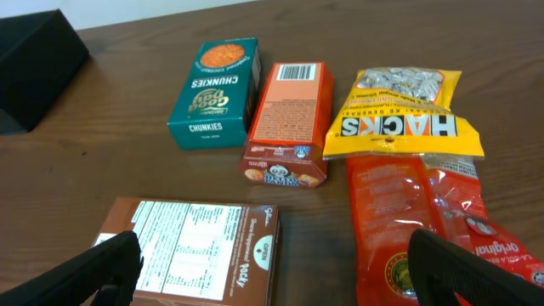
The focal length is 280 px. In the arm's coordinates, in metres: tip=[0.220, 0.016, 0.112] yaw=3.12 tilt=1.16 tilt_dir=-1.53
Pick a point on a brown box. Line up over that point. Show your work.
Brown box: at (282, 161)
Spot straight below the gripper: below the image
Gap right in the image: about -0.002 m
Gap up in the image: about 0.111 m
Image right, in the arm's axes = (cos(yaw), sin(yaw)) = (cos(3.12), sin(3.12)) = (-1.000, 0.022)
Image up, in the arm's axes = (-sin(yaw), cos(yaw)) = (-0.022, -1.000)
Move = gap right * image right + gap up * image up = -0.002 * (-1.000, 0.022) + 0.111 * (-0.022, -1.000) = (0.000, -0.111) m
Target = tip + move = (0.220, 0.016) + (0.000, -0.111) = (0.220, -0.095) m
Length of the move = sqrt(0.000^2 + (-0.111)^2) = 0.111 m
Lined up to begin with (within 0.02 m)? 0.111 >= 0.02, so no
